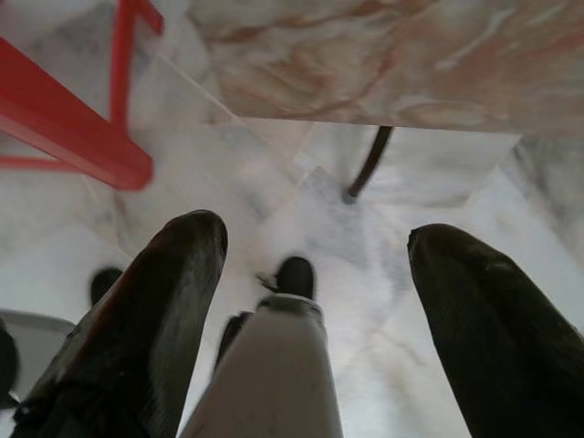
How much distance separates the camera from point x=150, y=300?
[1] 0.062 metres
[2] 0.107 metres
[1] 0.062 metres
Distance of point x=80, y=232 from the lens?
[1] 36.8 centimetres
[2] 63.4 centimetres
[2] 63.4 centimetres
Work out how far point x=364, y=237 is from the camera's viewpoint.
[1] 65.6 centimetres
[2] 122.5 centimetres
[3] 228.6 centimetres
[1] 65.6 centimetres
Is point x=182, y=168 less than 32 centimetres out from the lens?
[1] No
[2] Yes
[1] No
